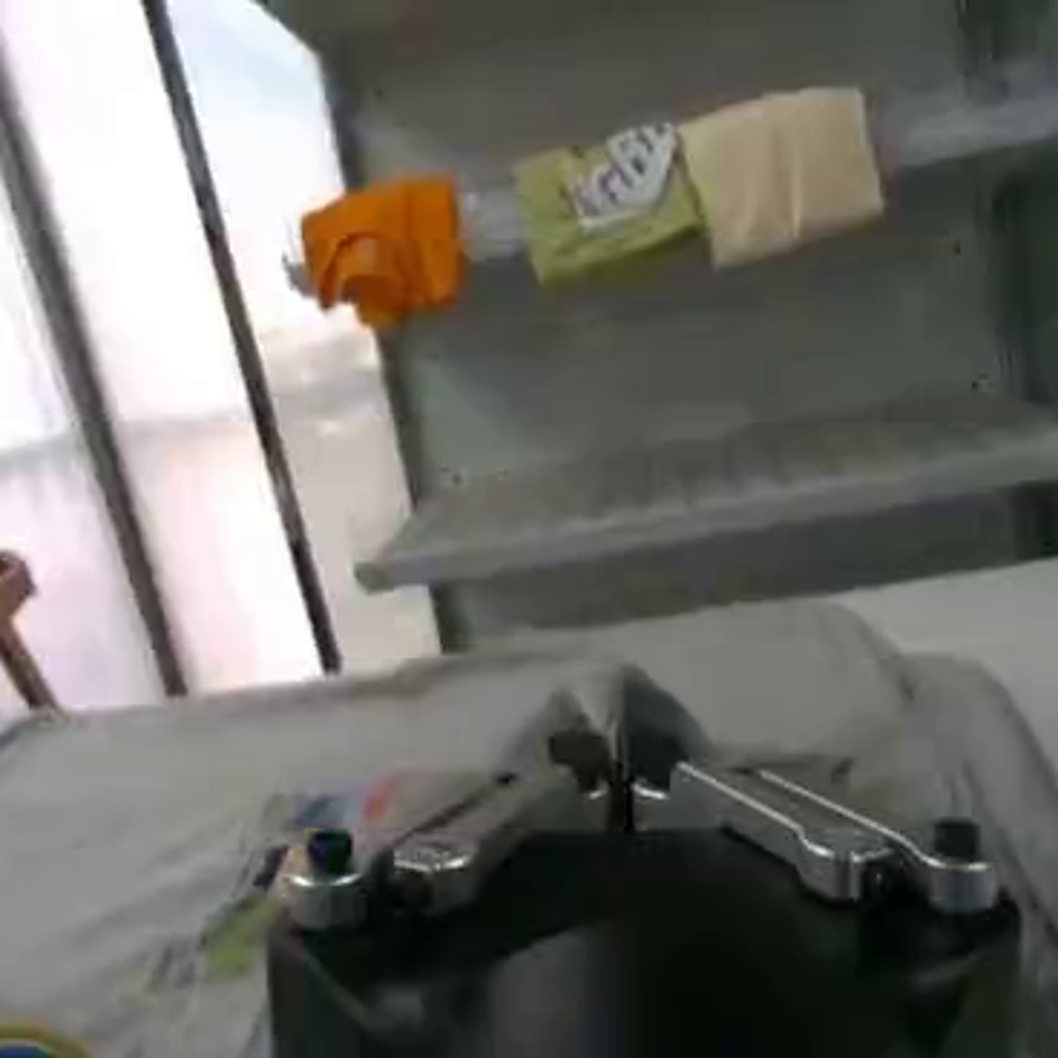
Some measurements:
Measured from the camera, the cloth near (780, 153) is 40 in away.
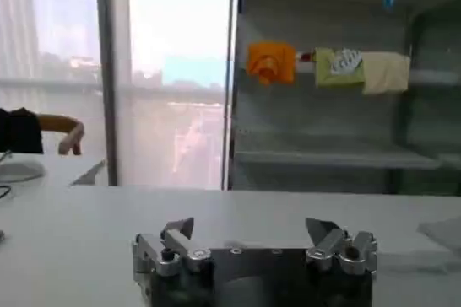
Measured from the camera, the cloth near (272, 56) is 41 in away.
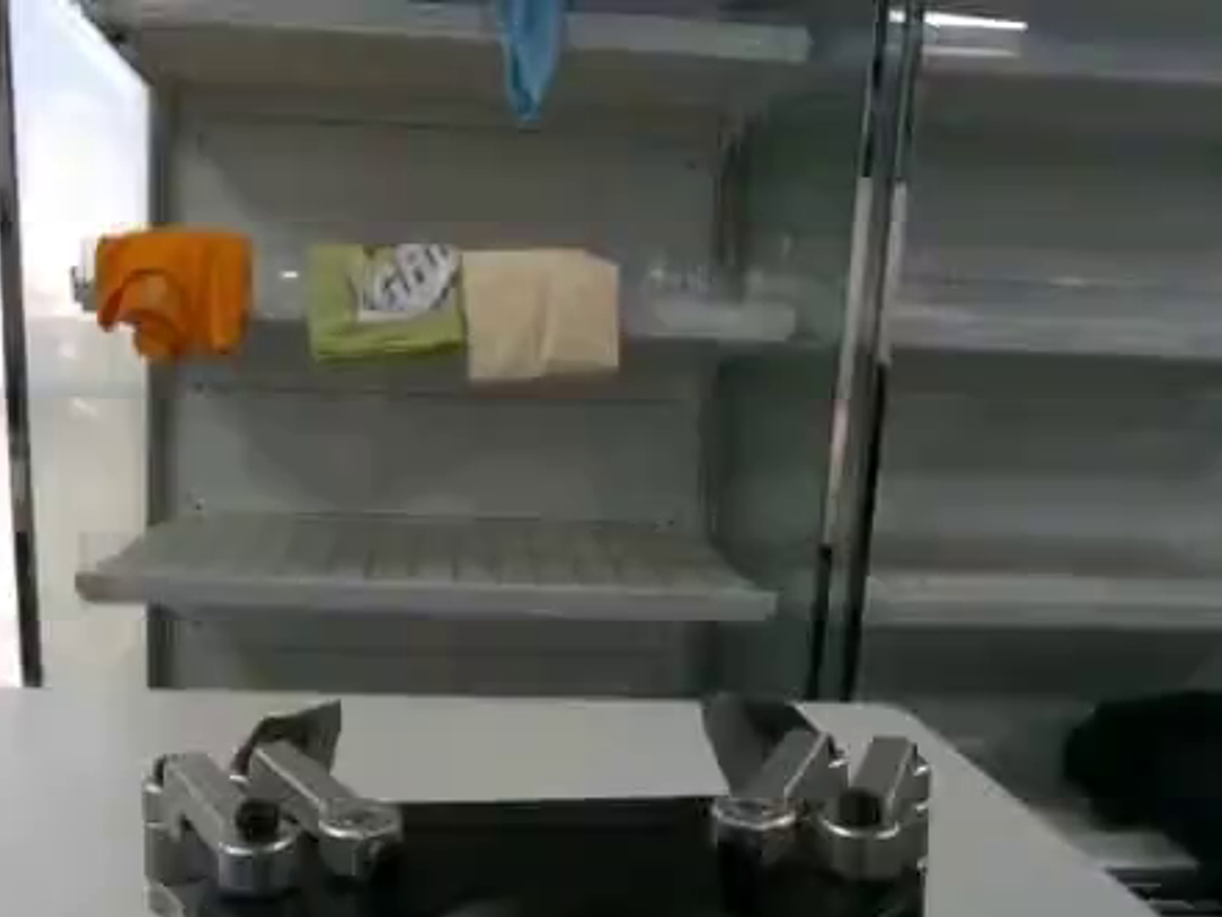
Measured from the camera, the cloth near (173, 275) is 43 in away.
